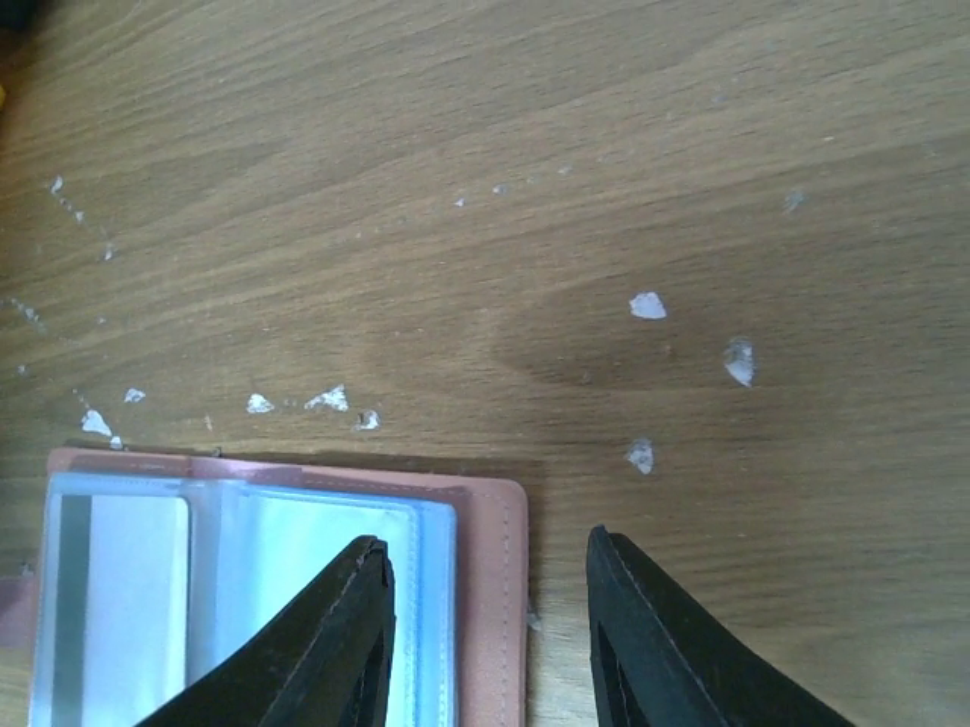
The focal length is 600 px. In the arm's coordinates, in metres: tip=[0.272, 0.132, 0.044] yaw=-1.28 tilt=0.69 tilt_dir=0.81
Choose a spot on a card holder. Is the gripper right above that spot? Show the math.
Card holder: at (167, 568)
Spot straight below the gripper: (552, 536)
Offset right in the image ~ -0.104 m
Offset up in the image ~ -0.013 m
Image right, in the arm's axes = (cos(yaw), sin(yaw)) = (cos(-1.28), sin(-1.28)) = (0.287, -0.958)
Image up, in the arm's axes = (-sin(yaw), cos(yaw)) = (0.958, 0.287)
Move = offset right * image right + offset up * image up = -0.104 * (0.287, -0.958) + (-0.013) * (0.958, 0.287) = (-0.042, 0.096) m
Target = tip + move = (0.272, 0.132) + (-0.042, 0.096) = (0.230, 0.228) m
Length of the move = sqrt((-0.042)**2 + 0.096**2) = 0.105 m
Lined up (within 0.02 m)? 0.105 >= 0.02, so no
